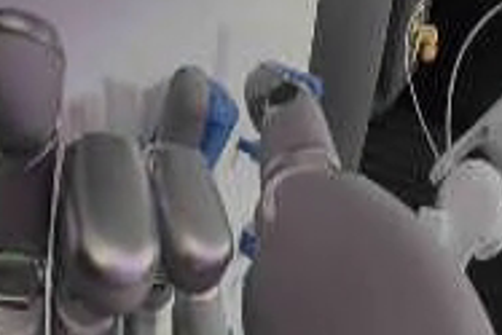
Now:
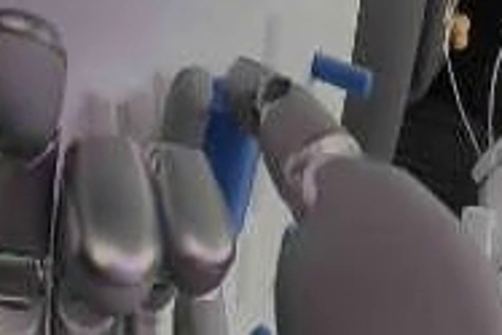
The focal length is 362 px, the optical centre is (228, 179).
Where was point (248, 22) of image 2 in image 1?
[205, 35]
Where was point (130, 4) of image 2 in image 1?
[93, 19]
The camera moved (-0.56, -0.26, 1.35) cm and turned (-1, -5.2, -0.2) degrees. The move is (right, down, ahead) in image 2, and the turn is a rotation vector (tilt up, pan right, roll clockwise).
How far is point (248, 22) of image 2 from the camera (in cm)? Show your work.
Same point in image 1: (205, 35)
Lens distortion: too large to triangulate
Depth by eye ≈ 18.6 cm
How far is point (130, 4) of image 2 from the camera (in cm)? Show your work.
Same point in image 1: (93, 19)
Lens distortion: too large to triangulate
Depth by eye ≈ 12.8 cm
